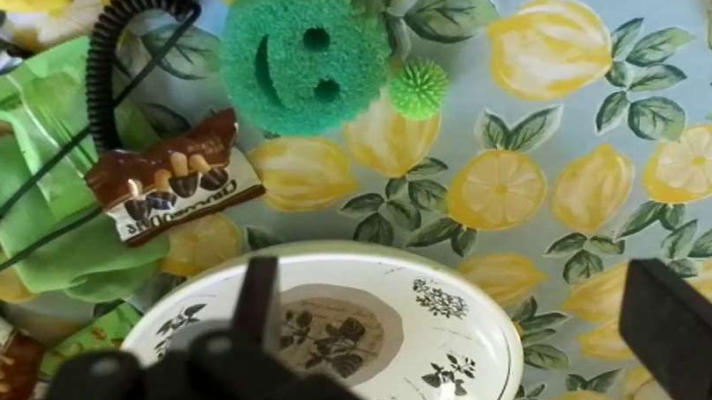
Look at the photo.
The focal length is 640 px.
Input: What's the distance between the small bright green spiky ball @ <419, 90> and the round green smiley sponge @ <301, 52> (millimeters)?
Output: 78mm
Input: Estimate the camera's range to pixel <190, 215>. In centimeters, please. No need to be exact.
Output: 46cm
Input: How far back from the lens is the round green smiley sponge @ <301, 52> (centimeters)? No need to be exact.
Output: 36cm
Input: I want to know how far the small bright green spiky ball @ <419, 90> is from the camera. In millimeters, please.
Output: 394mm
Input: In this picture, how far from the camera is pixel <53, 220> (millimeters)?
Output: 431mm
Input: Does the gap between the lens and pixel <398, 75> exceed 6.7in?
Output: yes
